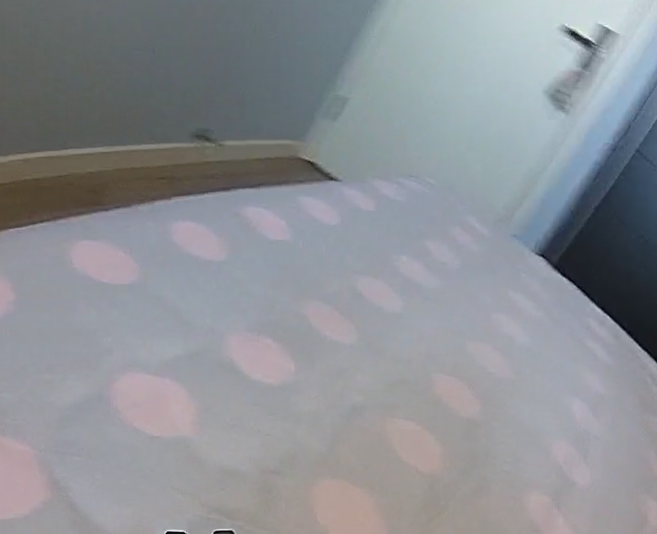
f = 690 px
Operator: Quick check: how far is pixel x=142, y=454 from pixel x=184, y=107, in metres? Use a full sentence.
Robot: The vector from pixel x=142, y=454 to pixel x=184, y=107 has a length of 1.635 m.
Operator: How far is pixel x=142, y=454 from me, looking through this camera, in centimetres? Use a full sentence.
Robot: In this image, the depth of pixel x=142, y=454 is roughly 47.3 cm.
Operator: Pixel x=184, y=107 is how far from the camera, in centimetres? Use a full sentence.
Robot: The z-distance from the camera to pixel x=184, y=107 is 196.5 cm.
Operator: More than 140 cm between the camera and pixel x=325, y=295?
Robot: No.
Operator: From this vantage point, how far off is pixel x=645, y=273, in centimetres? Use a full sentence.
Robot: Along the camera's viewing axis, pixel x=645, y=273 is 227.5 cm out.
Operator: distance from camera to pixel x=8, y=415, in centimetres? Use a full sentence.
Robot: Along the camera's viewing axis, pixel x=8, y=415 is 43.6 cm out.
